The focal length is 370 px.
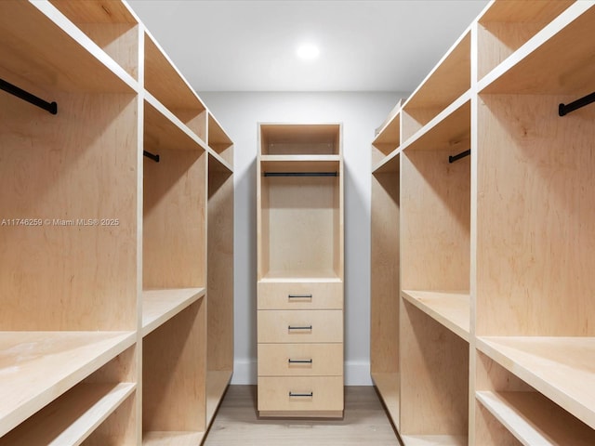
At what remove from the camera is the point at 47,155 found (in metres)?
1.05

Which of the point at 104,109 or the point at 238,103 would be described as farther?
the point at 238,103

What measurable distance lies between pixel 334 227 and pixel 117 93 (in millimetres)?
1781

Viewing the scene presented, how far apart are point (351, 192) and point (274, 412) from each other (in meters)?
1.52

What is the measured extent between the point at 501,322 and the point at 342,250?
1.11m

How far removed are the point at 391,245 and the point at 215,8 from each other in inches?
70.7

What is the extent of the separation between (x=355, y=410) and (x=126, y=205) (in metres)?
1.91

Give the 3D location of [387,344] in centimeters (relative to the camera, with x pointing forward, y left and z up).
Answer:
(263, -64, -86)

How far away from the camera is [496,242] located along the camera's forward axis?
41.8 inches

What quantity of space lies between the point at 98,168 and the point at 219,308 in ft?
5.63

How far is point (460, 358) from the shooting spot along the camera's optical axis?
1777 mm

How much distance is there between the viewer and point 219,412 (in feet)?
7.44

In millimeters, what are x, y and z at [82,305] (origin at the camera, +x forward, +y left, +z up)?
(1060, 616, -236)

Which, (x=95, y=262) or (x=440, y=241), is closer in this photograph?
(x=95, y=262)

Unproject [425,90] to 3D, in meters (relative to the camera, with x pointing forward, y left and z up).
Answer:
(1.59, -0.55, 0.57)

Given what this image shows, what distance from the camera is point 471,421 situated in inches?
43.4

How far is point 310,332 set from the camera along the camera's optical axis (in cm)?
210

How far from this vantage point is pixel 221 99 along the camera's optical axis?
2.69 meters

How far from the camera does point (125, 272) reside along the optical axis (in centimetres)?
108

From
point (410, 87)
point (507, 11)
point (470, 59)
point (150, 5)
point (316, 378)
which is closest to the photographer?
point (507, 11)

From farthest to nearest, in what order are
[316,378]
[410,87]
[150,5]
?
[410,87] > [316,378] > [150,5]

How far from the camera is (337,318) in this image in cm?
210

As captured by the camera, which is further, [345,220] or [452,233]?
[345,220]
